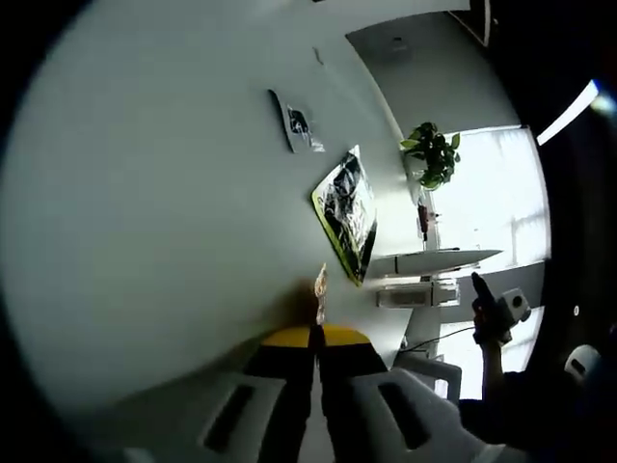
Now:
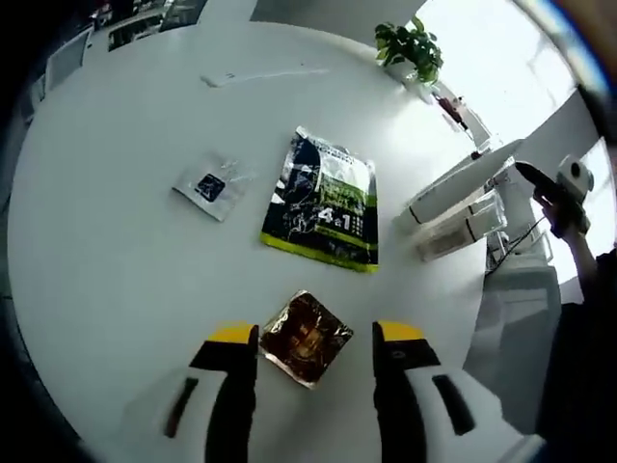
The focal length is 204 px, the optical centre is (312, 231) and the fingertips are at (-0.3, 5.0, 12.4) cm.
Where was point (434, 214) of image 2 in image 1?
[410, 271]
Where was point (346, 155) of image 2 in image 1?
[369, 191]
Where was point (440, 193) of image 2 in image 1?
[424, 258]
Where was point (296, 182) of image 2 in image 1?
[342, 179]
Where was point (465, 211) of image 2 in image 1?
[429, 283]
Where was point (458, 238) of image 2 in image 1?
[419, 298]
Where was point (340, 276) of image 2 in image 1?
[340, 271]
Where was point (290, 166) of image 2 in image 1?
[343, 165]
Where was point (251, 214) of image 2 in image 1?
[311, 171]
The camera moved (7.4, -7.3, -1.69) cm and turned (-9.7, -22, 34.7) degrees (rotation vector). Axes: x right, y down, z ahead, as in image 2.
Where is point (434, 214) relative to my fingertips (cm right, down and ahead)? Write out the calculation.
Same point in image 1: (410, 271)
Lens distortion: noticeable, but triangulation still works here
With the camera's turn undone = (410, 271) rotated by (9.7, 22, -34.7) degrees = (529, 132)
Shift in x = 529 - 434 = 95 px
Pixels from centre = 529 - 312 = 217 px
Depth = (focal length * move right - pixels from centre * move ahead) / shift = (204 * 7.4 - 217 * (-1.69)) / 95 = (1509.6 - (-366.73)) / 95 = 1876.33 / 95 = 19.8 cm
Right of the camera ≈ 13.6 cm
Down from the camera ≈ -1.9 cm
From the fingertips = (right, down, depth) - fingertips = (13.6, -1.9, 19.8) - (-0.3, 5.0, 12.4) = (13.9, -6.9, 7.4) cm
If I closed now, would that point be between the fingertips? no
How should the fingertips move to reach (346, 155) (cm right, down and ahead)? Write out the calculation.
Same point in image 1: (369, 191)
Lens distortion: small
With the camera's turn undone = (369, 191) rotated by (9.7, 22, -34.7) degrees = (414, 85)
Shift in y = 85 - 155 = -70 px
Pixels from centre = 85 - 231 = -146 px
Depth = (focal length * move down - pixels from centre * move ahead) / shift = (204 * (-7.3) - (-146) * (-1.69)) / (-70) = (-1489.2 - 246.74) / (-70) = -1735.94 / (-70) = 24.8 cm
Right of the camera ≈ 4.4 cm
Down from the camera ≈ -9.9 cm
From the fingertips = (right, down, depth) - fingertips = (4.4, -9.9, 24.8) - (-0.3, 5.0, 12.4) = (4.7, -14.9, 12.4) cm
If I closed now, would that point be between the fingertips? no
